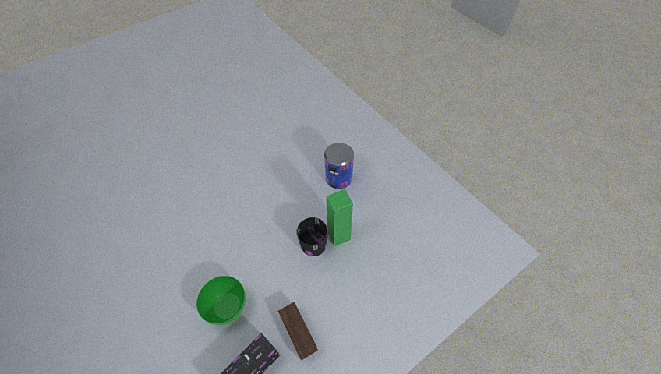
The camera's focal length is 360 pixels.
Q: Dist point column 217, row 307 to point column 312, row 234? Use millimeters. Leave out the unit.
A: 268
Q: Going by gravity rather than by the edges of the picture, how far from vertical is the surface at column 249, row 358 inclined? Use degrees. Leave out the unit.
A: 90
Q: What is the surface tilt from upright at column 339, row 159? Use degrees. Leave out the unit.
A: 89
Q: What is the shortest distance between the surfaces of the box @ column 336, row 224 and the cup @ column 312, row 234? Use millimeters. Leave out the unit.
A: 8
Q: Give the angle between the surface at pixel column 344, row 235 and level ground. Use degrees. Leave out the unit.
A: 90
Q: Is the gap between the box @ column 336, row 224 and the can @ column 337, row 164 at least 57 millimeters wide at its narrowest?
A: yep
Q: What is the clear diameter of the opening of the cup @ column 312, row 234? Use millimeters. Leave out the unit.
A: 69
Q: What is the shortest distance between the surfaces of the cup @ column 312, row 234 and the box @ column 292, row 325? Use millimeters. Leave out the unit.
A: 119
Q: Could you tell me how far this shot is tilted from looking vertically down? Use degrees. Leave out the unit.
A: 34
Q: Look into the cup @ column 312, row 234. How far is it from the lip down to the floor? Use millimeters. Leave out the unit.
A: 66
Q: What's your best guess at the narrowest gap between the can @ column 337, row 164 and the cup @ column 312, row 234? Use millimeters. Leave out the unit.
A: 133
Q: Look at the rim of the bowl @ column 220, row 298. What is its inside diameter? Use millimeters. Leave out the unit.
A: 98
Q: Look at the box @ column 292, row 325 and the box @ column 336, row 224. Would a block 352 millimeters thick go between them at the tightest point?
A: nope
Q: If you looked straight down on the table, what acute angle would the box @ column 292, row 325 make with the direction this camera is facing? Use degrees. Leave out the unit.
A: 28
